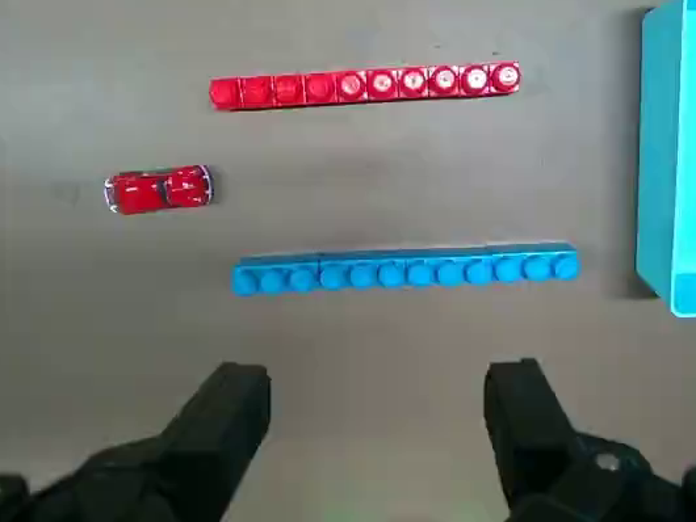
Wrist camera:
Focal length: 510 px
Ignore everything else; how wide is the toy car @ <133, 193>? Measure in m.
0.042 meters
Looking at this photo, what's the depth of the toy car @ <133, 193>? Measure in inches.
21.0 inches
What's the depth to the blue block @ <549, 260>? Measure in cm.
55.6 centimeters
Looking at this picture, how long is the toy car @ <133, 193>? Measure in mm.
117 millimeters
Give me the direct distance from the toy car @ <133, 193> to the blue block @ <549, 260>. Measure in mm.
452 millimeters
